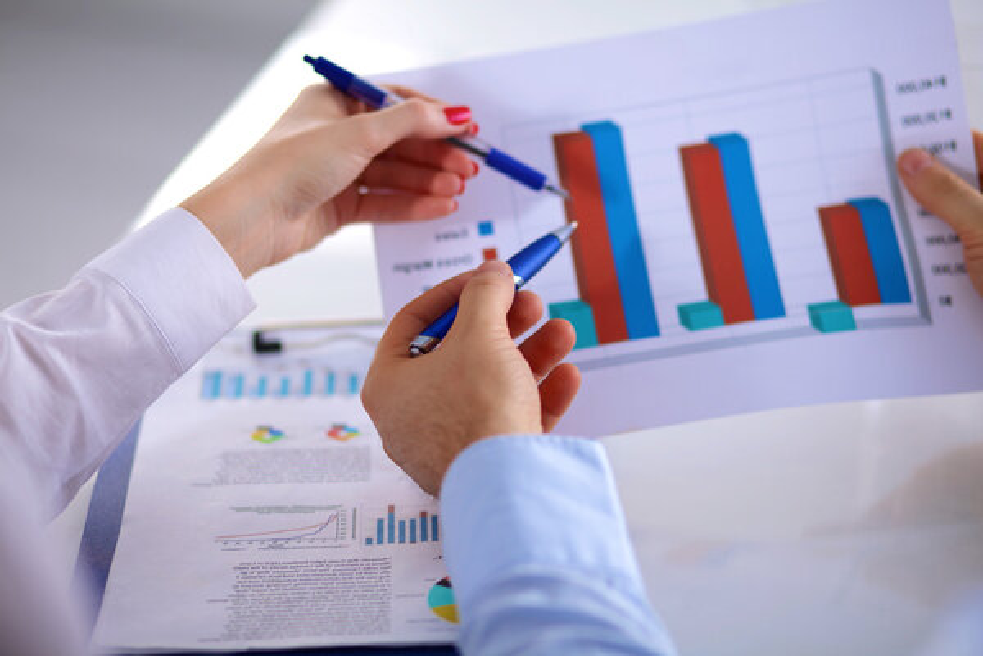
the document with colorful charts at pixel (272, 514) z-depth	59.1 centimeters.
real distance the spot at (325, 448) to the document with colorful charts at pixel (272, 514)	6.2 centimeters.
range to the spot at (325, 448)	63.8 centimeters.
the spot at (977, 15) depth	85.7 centimeters.
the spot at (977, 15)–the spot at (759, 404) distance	45.7 centimeters.
